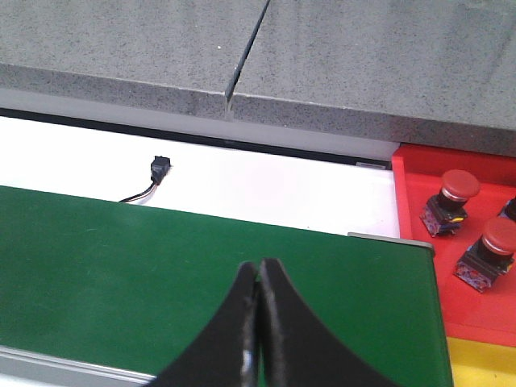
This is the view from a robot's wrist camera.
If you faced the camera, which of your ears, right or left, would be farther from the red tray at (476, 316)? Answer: Right.
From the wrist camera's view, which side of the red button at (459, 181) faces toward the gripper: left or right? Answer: Left.
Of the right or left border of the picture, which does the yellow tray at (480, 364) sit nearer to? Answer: Right.
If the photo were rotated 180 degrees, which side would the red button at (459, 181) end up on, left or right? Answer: Left.
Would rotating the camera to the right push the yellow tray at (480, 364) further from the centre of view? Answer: No.
